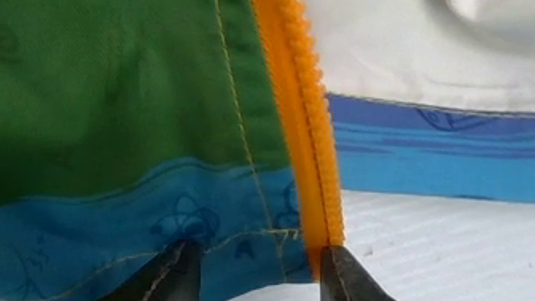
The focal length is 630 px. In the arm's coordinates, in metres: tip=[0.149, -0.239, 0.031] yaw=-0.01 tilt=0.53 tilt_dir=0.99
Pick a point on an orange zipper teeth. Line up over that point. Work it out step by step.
Orange zipper teeth: at (288, 46)
Where the gripper would land: (250, 245)
Offset right in the picture ≈ 0.007 m
Offset up in the picture ≈ 0.050 m
Picture right, in the arm's axes = (cos(yaw), sin(yaw)) = (cos(-0.01), sin(-0.01)) = (1.000, -0.010)
Picture up, in the arm's axes = (-sin(yaw), cos(yaw)) = (0.010, 1.000)
Move = offset right · picture right + offset up · picture up = 0.007 · (1.000, -0.010) + 0.050 · (0.010, 1.000) = (0.007, 0.050) m
New position = tip + move = (0.149, -0.239) + (0.007, 0.050) = (0.156, -0.189) m
Distance to move = √(0.007² + 0.050²) = 0.050 m
Lined up already (within 0.02 m)? 0.050 ≥ 0.02, so no
